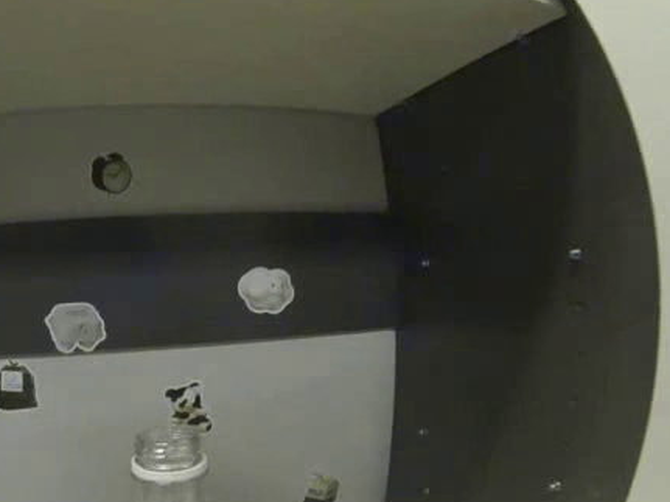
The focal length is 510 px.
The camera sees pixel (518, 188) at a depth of 31.8 centimetres.
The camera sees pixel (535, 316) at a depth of 30.2 centimetres.
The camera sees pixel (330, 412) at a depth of 41.2 centimetres.
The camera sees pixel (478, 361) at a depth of 35.0 centimetres.
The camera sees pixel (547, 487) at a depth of 26.4 centimetres.
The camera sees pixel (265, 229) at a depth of 40.6 centimetres.
